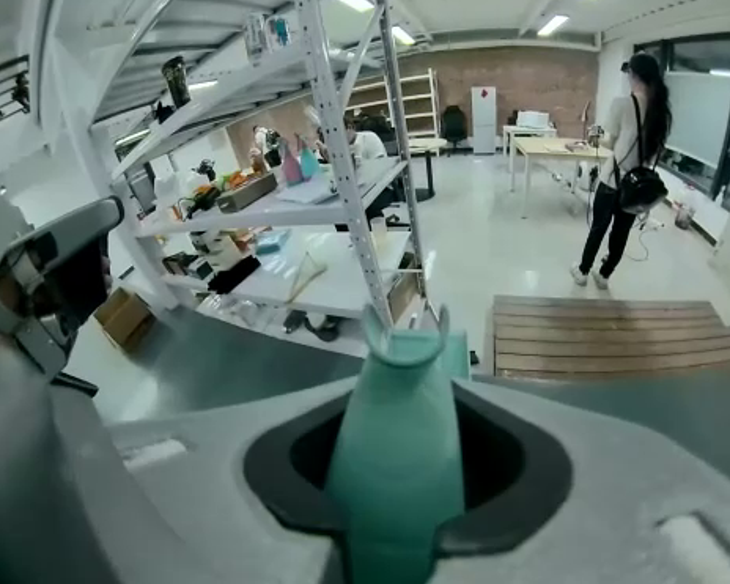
pixel (438, 188) camera range	3.22 meters
depth reading for pixel (376, 110)	4.61 meters
pixel (617, 244) depth estimate	1.03 meters
camera depth of pixel (557, 244)	1.74 meters
lens-to-pixel (433, 306) distance	1.66 meters
distance between pixel (326, 353) and pixel (433, 306)	0.84 meters
pixel (435, 175) camera depth	3.69 meters
